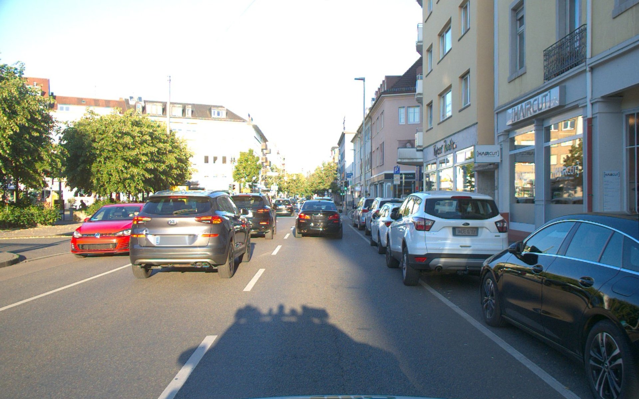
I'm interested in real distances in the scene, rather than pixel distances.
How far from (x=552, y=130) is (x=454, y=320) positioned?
11207 mm

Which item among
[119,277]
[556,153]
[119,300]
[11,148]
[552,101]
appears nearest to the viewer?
[119,300]

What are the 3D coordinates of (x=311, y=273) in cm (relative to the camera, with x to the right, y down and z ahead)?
(-28, 154, 1117)

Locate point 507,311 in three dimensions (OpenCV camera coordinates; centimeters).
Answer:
(214, 129, 632)

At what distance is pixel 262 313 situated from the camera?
722 centimetres

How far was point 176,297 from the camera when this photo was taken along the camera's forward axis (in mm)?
8366

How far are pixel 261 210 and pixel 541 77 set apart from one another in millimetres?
10231

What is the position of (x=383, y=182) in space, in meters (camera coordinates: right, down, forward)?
(6.01, -1.36, 54.97)

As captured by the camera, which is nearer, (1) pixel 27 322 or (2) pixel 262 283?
(1) pixel 27 322

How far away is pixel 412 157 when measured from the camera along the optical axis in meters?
33.5

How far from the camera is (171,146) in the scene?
42843 millimetres

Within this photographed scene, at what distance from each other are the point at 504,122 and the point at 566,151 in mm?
2631

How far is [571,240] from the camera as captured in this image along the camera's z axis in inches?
197

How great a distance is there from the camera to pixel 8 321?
22.4 feet

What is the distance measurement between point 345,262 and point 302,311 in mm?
5990

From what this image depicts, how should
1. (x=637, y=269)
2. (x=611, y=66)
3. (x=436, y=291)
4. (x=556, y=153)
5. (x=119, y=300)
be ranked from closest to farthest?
1. (x=637, y=269)
2. (x=119, y=300)
3. (x=436, y=291)
4. (x=611, y=66)
5. (x=556, y=153)

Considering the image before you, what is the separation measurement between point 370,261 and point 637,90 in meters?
7.22

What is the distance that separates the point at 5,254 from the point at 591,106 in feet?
51.8

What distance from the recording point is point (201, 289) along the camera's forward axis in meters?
9.20

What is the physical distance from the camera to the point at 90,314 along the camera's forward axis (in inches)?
280

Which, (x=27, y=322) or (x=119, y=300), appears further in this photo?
(x=119, y=300)

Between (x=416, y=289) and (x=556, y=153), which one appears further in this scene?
(x=556, y=153)

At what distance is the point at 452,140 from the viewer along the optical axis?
85.8 ft
